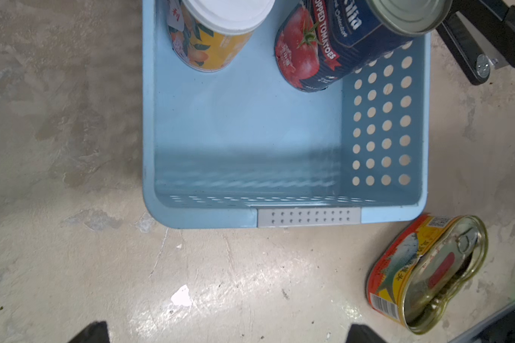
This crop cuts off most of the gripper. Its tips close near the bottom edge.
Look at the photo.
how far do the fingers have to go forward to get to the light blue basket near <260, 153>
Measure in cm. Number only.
16.8

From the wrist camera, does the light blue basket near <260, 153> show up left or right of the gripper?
right

